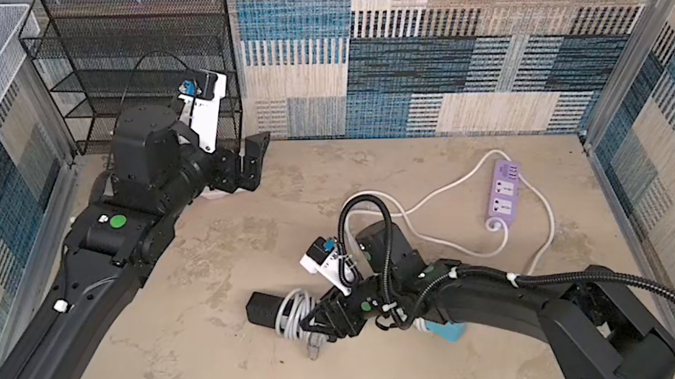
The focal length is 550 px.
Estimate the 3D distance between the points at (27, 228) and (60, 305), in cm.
74.0
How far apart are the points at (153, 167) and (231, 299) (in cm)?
50.3
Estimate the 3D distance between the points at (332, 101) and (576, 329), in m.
0.789
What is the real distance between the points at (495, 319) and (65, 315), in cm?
44.4
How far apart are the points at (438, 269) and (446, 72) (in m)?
0.567
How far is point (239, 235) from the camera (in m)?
1.080
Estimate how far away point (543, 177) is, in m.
1.155
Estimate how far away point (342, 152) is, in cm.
121.6
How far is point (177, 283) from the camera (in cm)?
101.2
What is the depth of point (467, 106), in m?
1.214
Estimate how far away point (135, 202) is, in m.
0.557
